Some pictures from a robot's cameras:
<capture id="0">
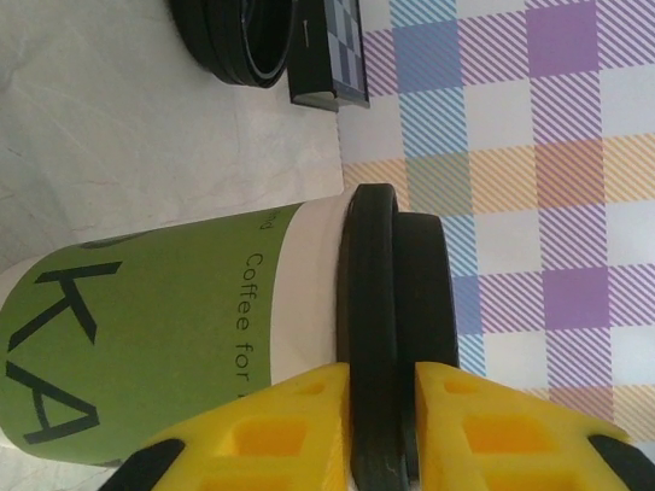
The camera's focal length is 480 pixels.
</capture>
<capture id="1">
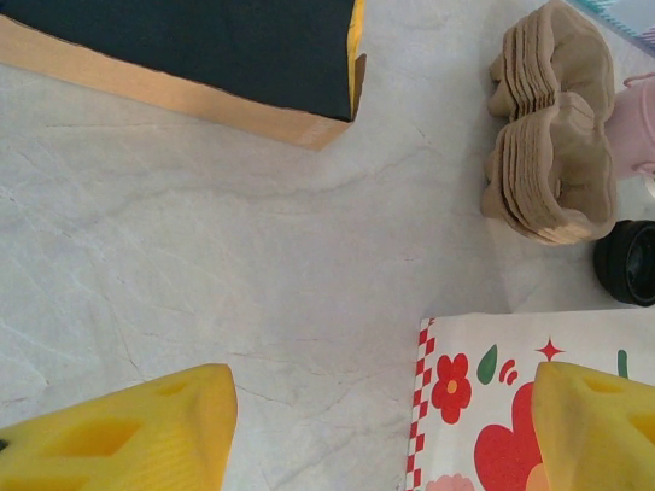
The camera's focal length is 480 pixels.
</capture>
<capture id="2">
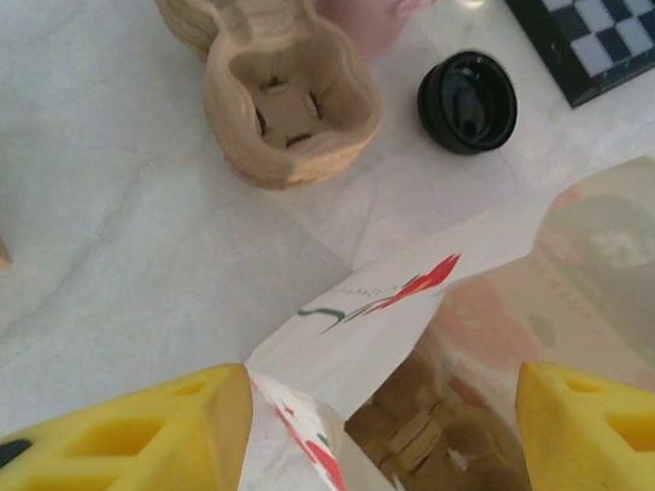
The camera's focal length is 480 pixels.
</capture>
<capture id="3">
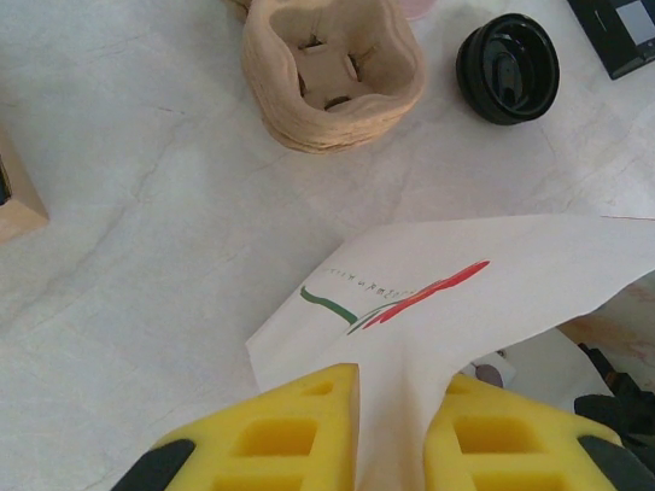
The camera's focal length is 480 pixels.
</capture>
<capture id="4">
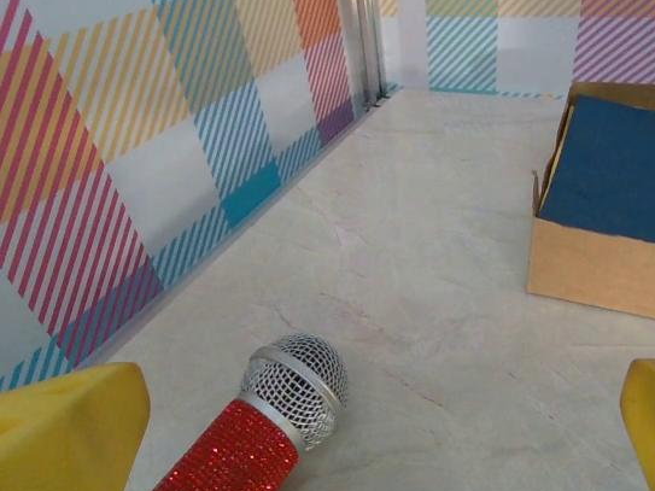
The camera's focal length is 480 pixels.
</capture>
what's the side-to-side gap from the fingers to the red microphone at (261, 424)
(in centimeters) left by 4.8 centimeters
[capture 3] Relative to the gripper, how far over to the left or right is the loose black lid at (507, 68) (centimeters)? right by 11.2 centimeters
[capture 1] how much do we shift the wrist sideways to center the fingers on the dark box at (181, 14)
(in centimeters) left by 12.1 centimeters
